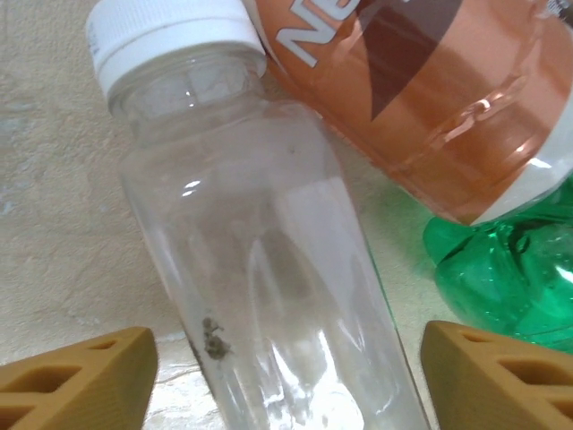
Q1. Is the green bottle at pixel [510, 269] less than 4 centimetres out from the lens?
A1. No

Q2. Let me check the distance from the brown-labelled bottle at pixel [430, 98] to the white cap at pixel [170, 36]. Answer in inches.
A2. 2.3 inches

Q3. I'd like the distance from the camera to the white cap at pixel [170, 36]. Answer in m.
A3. 0.071 metres

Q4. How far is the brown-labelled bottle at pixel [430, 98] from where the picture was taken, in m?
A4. 0.080 metres

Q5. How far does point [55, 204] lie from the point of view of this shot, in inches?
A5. 4.4 inches

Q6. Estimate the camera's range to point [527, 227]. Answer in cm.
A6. 9.6 centimetres

